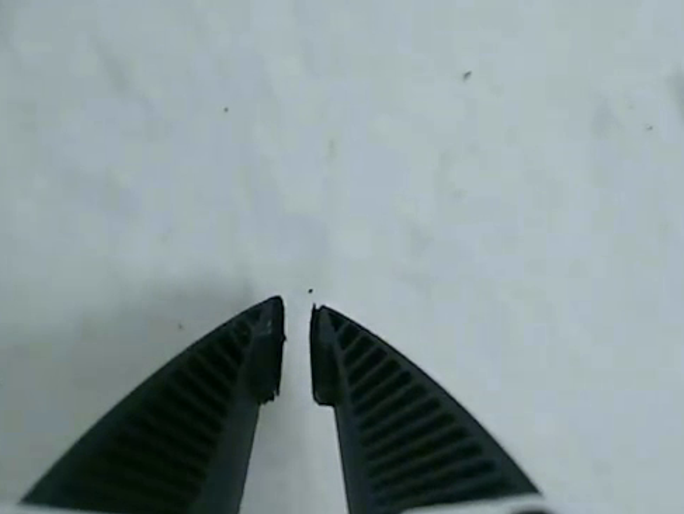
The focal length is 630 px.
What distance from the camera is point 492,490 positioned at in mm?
89

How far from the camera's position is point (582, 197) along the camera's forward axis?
0.659 feet

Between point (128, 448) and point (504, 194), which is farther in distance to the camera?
point (504, 194)

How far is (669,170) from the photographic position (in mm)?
207

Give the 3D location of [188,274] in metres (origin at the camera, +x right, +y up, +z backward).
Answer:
(-0.042, -0.005, -0.173)

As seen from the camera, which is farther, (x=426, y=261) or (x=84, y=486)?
(x=426, y=261)

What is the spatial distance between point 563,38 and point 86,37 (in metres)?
0.149

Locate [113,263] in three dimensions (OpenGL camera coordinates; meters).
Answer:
(-0.062, -0.002, -0.170)

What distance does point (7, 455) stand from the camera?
158mm

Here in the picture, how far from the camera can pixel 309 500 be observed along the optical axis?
0.171 m

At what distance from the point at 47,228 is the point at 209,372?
0.272 feet

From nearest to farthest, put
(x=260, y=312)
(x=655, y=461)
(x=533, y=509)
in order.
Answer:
1. (x=533, y=509)
2. (x=260, y=312)
3. (x=655, y=461)

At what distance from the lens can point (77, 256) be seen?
169 mm

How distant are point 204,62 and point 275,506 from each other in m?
0.126

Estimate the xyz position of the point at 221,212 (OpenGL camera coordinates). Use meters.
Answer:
(-0.034, 0.012, -0.178)

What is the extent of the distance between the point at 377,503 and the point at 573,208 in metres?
0.139

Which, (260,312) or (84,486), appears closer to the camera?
(84,486)

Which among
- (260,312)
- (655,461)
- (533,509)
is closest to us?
(533,509)

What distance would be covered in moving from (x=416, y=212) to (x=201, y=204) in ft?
0.207

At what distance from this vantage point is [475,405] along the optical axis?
0.603ft

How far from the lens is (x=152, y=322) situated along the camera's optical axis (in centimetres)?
16.9

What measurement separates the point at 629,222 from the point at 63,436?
0.577 ft

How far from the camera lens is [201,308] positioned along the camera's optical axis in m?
0.172
